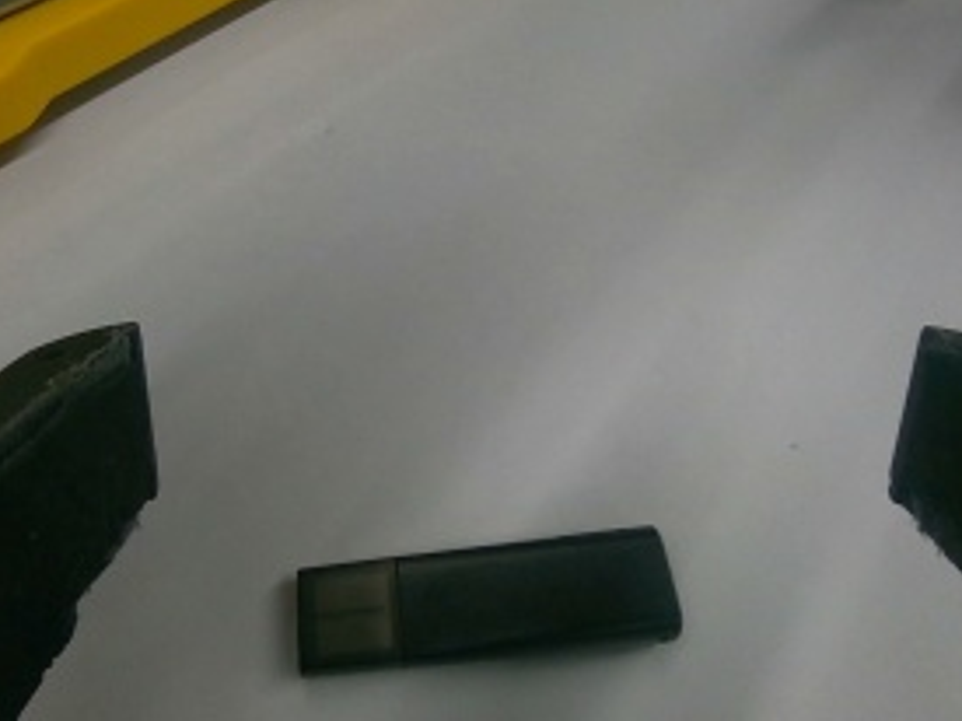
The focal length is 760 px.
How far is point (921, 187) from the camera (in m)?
0.201
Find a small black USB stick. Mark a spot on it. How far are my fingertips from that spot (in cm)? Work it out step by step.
Where the fingertips would meet: pixel (524, 344), depth ≈ 11.2 cm
Small black USB stick: pixel (564, 589), depth ≈ 12.2 cm
Forward = object depth − fingertip depth = 12.2 − 11.2 = 1.0 cm
Right of the fingertips ≈ 0.8 cm
Down from the fingertips ≈ 4.0 cm
Distance = √(forward² + right² + down²) = √(1.0² + 0.8² + 4.0²) = 4.2 cm
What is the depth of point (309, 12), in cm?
21.6
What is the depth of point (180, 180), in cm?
17.4
